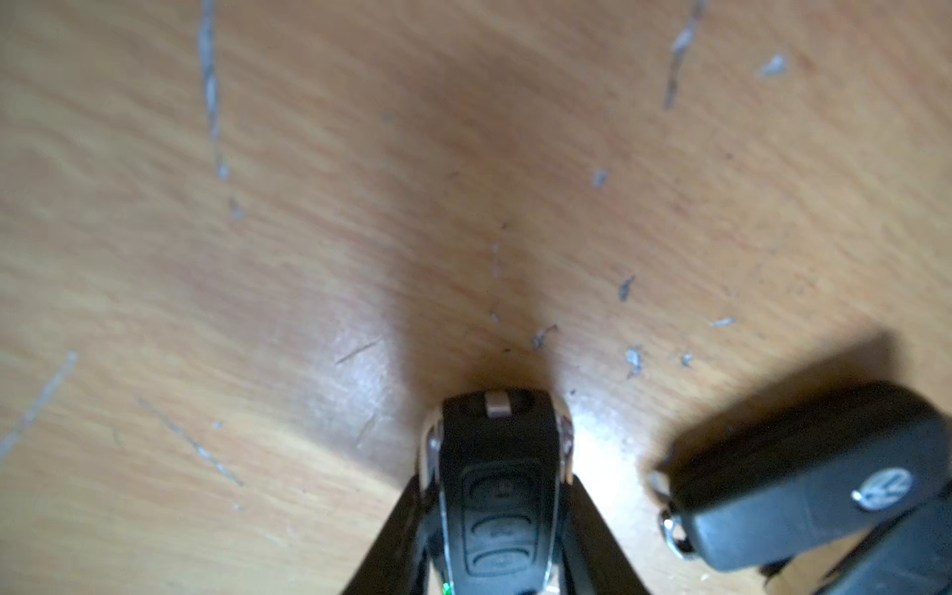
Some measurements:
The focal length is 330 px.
How far are the pincers' tips from the black car key seen at (844,461)?
Answer:
Looks like 3.5 inches.
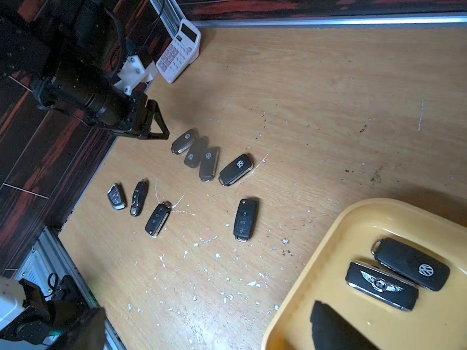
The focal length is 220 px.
How far are the pincers' tips from the car key seen at (398,256)?
Answer:
Looks like 11.2 inches.
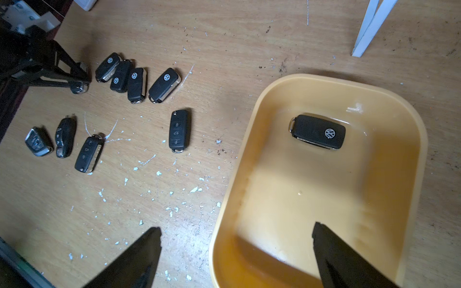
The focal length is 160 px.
How far are the pincers' tips from the black VW-badged car key seen at (90,152)?
Answer:
Looks like 13.7 inches.
